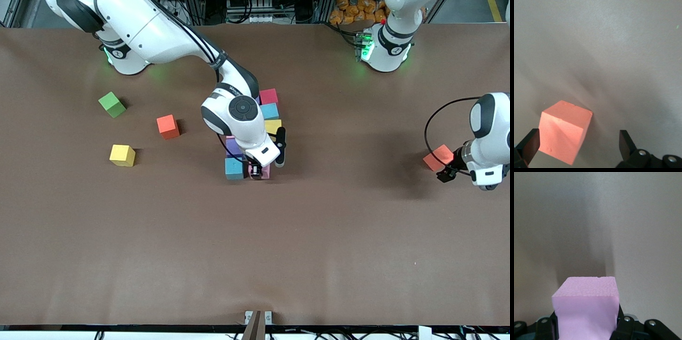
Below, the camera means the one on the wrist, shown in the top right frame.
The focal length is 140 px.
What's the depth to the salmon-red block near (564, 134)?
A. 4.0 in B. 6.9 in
B
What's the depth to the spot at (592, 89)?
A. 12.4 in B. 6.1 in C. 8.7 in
C
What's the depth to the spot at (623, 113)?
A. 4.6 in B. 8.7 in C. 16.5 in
B
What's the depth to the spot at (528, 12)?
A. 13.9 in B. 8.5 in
B
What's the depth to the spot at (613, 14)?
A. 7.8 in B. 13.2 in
A
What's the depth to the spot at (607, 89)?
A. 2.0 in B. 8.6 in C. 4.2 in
B
